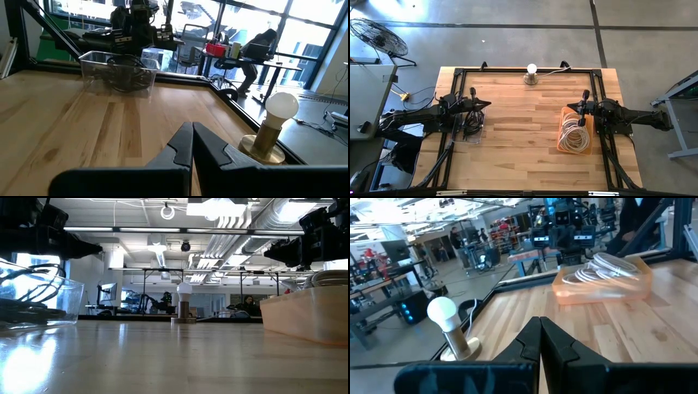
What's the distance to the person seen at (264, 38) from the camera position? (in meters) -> 2.9 m
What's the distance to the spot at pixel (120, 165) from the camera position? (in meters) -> 0.3 m
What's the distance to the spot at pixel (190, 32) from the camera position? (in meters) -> 3.3 m
